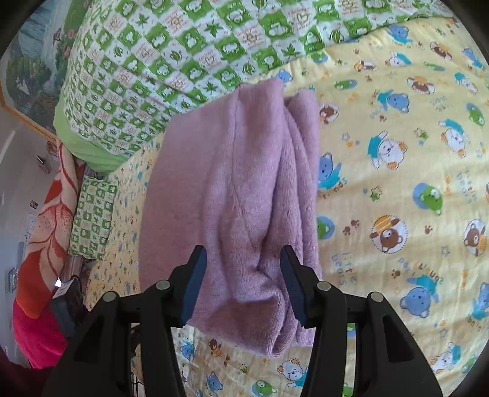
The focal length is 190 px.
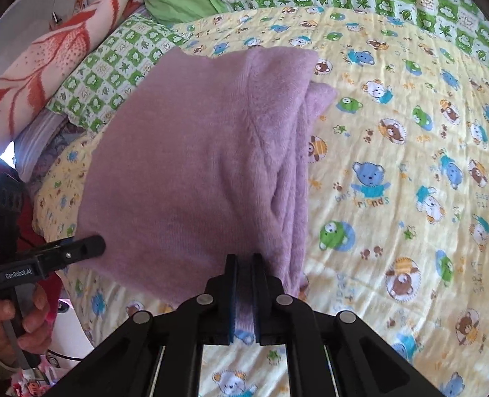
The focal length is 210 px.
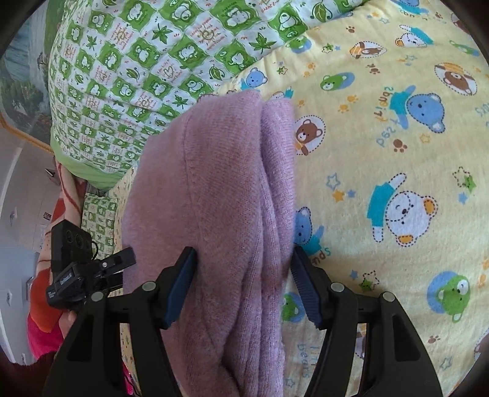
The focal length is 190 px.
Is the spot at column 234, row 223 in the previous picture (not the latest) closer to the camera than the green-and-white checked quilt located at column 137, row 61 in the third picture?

yes

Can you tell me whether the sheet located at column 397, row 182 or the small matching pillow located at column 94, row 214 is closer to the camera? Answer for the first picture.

the sheet

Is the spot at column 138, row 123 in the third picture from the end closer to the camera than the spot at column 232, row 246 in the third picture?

no

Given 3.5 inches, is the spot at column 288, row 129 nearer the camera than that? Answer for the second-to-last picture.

no

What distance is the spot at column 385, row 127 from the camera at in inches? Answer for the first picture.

4.7 inches

